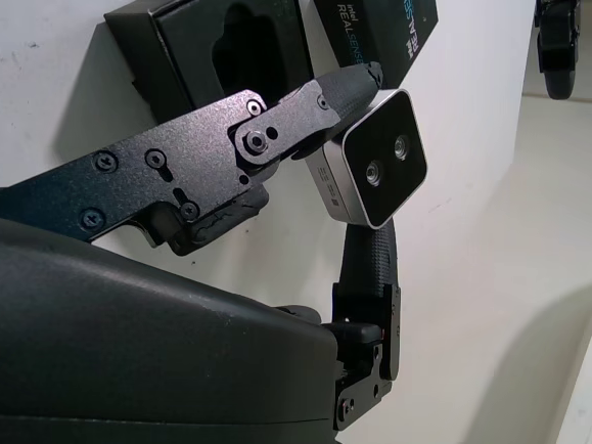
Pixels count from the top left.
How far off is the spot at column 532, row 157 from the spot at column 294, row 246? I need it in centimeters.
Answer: 120.5cm
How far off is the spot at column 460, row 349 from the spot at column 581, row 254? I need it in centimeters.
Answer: 42.8cm
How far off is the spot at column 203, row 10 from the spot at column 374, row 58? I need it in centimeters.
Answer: 17.1cm
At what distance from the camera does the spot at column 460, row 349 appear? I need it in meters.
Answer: 0.893m
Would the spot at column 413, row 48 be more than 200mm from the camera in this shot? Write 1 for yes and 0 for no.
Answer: 1
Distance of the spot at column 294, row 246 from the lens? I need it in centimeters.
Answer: 35.7cm
